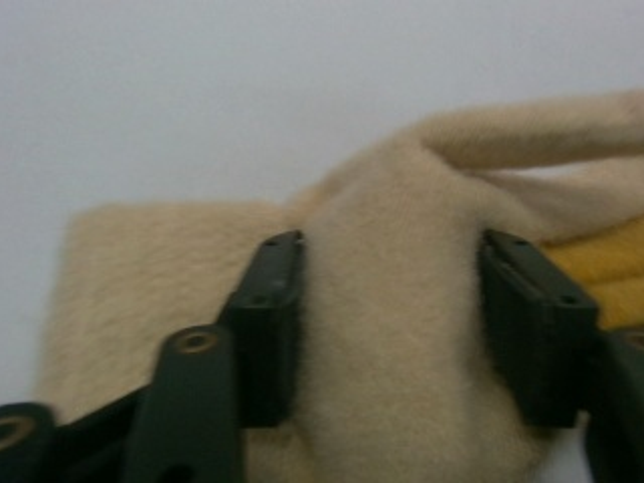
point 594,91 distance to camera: 6 in
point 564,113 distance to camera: 3 in
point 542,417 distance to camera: 3 in
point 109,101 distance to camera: 6 in
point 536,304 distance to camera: 3 in
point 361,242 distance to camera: 4 in
